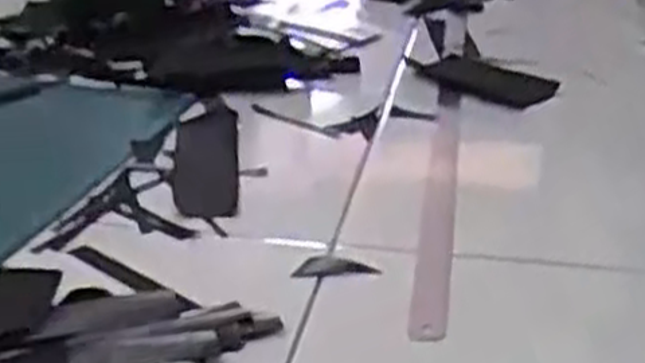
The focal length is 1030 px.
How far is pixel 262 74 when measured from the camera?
1390 mm

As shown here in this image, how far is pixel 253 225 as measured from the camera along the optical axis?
108.5cm

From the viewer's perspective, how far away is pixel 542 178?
139.8cm

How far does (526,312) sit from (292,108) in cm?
56.6

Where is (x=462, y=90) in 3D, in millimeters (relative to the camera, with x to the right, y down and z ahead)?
(182, -118, 1327)

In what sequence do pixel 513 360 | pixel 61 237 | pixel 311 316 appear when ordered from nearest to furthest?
pixel 513 360, pixel 311 316, pixel 61 237

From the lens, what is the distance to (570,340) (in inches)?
30.18

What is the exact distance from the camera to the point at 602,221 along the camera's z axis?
4.763ft

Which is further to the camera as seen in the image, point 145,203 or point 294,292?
point 145,203

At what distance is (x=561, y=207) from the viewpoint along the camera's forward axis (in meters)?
1.44

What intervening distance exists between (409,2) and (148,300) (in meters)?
1.13

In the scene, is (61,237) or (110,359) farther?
(61,237)

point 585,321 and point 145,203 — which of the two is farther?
point 145,203

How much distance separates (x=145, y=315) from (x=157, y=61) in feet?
2.39

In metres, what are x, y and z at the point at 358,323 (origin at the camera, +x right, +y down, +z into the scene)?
(0.029, 0.112, 0.818)

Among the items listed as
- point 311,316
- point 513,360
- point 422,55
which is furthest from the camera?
point 422,55

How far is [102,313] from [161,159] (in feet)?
1.11

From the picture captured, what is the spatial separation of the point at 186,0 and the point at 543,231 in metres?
0.62

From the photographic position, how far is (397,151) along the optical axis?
3.874 feet

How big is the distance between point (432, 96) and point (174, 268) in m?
0.54

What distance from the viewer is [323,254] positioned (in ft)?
3.07

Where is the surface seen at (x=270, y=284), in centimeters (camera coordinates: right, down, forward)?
(-4.2, 8.5, 86.6)

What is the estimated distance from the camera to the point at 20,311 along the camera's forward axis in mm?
800
